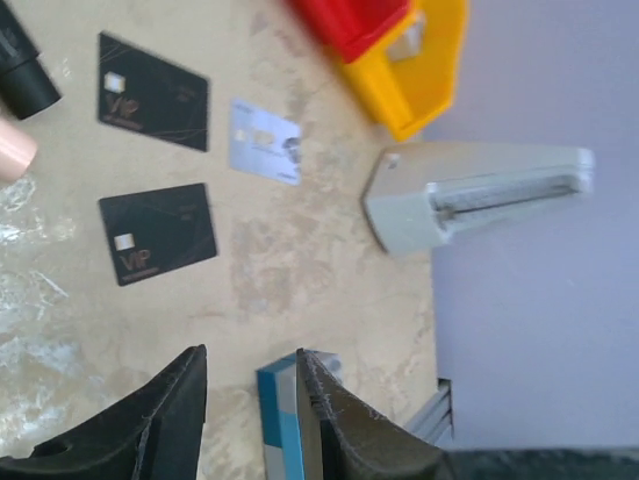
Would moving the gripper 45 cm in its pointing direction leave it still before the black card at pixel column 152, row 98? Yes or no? no
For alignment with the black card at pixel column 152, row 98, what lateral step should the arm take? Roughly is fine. 7 cm to the left
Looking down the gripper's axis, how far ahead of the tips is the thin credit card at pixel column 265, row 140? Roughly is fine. ~26 cm
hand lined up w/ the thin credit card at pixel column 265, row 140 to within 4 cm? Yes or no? no
